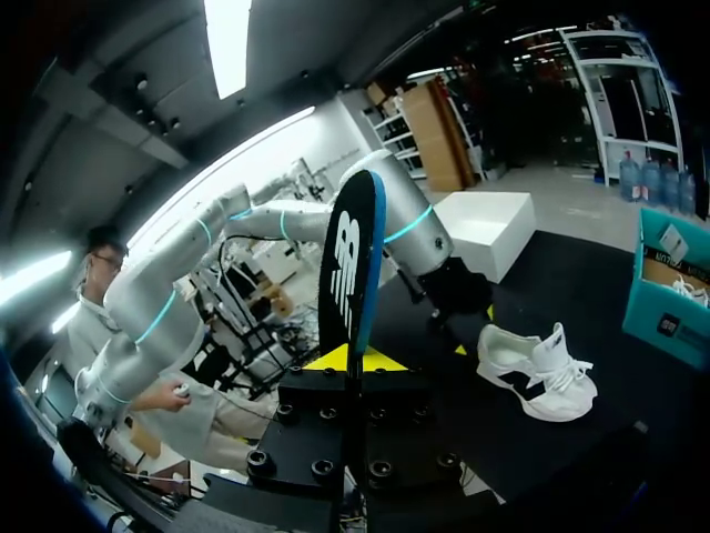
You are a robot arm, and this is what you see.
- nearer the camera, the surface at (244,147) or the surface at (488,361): surface at (488,361)
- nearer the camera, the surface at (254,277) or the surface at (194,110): surface at (194,110)
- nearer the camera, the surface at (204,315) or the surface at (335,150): surface at (204,315)
